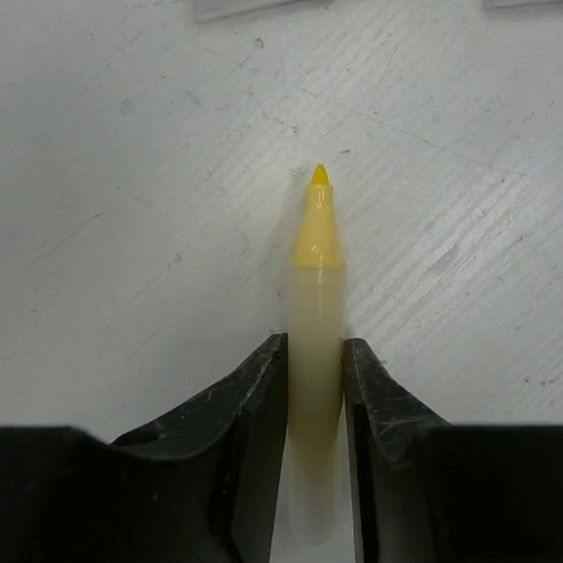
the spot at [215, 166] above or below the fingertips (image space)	above
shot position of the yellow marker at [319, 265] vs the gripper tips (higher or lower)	higher
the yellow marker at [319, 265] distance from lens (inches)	5.1
